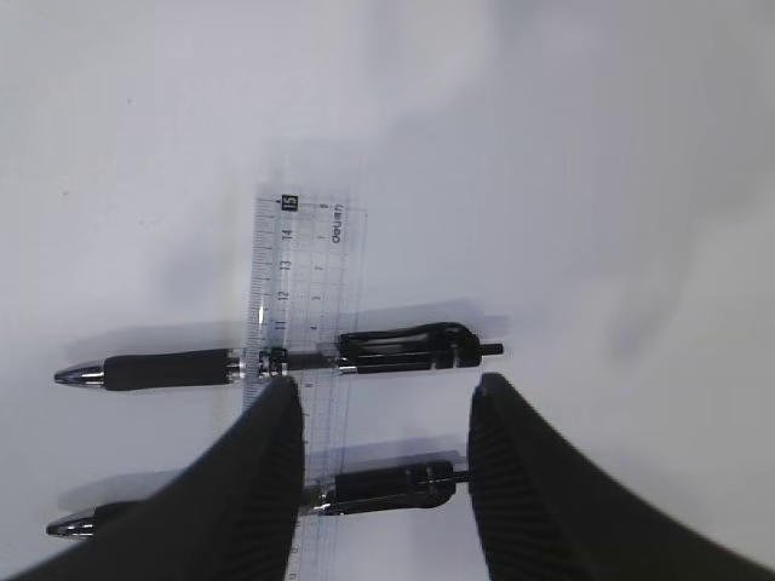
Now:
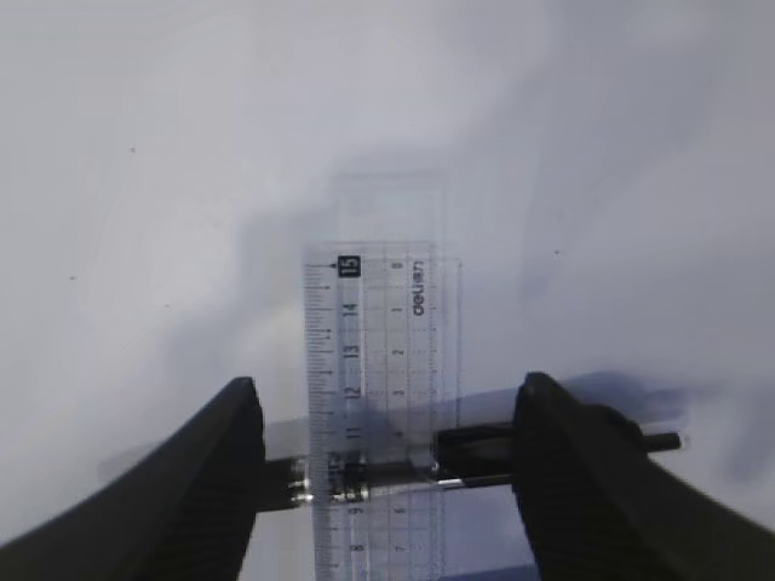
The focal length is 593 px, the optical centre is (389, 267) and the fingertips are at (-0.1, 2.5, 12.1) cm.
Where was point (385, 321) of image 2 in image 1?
[312, 245]
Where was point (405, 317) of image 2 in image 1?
[326, 243]
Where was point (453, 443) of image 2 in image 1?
[353, 341]
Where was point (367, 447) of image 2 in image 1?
[289, 338]
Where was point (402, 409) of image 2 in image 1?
[318, 310]
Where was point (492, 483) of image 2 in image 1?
[379, 371]
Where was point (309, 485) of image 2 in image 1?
[243, 366]
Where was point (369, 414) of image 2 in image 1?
[294, 312]
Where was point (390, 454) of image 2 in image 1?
[305, 345]
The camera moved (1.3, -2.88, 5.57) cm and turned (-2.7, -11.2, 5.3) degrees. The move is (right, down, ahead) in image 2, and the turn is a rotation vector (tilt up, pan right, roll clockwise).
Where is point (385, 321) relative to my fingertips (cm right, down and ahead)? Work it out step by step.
Match in image 1: (312, 245)
Lens distortion: small
With the camera's turn undone = (312, 245) rotated by (2.7, 11.2, -5.3) degrees = (425, 219)
Disparity in y = 219 - 321 = -102 px
Pixels from centre = 219 - 267 = -48 px
Depth = (focal length · move down - pixels from centre · move ahead) / disparity = (593 · (-2.88) - (-48) · 5.57) / (-102) = (-1707.84 - (-267.36)) / (-102) = -1440.48 / (-102) = 14.1 cm
Right of the camera = (x - centre x) · depth / focal length = (385 - 389) · 14.1 / 593 = -0.1 cm
Down from the camera = (y - centre y) · depth / focal length = (321 - 267) · 14.1 / 593 = 1.3 cm
Offset = (right, down, depth) - fingertips = (-0.1, 1.3, 14.1) - (-0.1, 2.5, 12.1) = (0.0, -1.2, 2.0) cm
Between the fingers? no
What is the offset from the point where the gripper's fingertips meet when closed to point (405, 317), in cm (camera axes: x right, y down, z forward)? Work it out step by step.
Match in image 1: (326, 243)
Lens distortion: small
With the camera's turn undone = (326, 243) rotated by (2.7, 11.2, -5.3) degrees = (439, 216)
Disparity in y = 216 - 317 = -101 px
Pixels from centre = 216 - 267 = -51 px
Depth = (focal length · move down - pixels from centre · move ahead) / disparity = (593 · (-2.88) - (-51) · 5.57) / (-101) = (-1707.84 - (-284.07)) / (-101) = -1423.77 / (-101) = 14.1 cm
Right of the camera = (x - centre x) · depth / focal length = (405 - 389) · 14.1 / 593 = 0.4 cm
Down from the camera = (y - centre y) · depth / focal length = (317 - 267) · 14.1 / 593 = 1.2 cm
Offset = (right, down, depth) - fingertips = (0.4, 1.2, 14.1) - (-0.1, 2.5, 12.1) = (0.5, -1.3, 2.0) cm
Between the fingers? no
